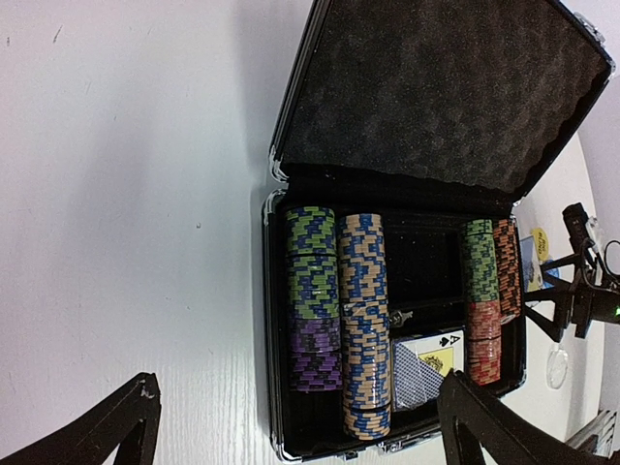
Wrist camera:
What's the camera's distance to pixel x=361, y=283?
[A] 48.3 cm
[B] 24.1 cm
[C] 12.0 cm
B

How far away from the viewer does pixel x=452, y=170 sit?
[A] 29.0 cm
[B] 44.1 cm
A

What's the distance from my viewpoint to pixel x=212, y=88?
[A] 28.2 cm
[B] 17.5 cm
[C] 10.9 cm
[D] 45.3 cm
A

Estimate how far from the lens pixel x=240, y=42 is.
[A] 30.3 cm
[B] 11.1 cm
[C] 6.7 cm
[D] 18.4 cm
A

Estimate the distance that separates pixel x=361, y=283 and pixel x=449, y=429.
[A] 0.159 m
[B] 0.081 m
A

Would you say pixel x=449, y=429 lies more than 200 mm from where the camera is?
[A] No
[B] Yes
A

